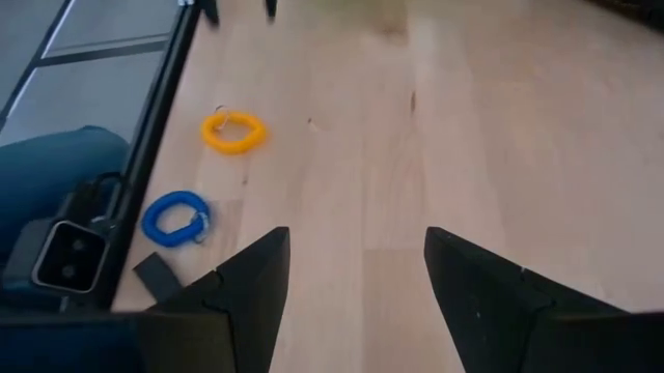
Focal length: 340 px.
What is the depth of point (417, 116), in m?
0.27
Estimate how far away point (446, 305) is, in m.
0.09
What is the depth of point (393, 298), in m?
0.21
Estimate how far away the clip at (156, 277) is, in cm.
22.7
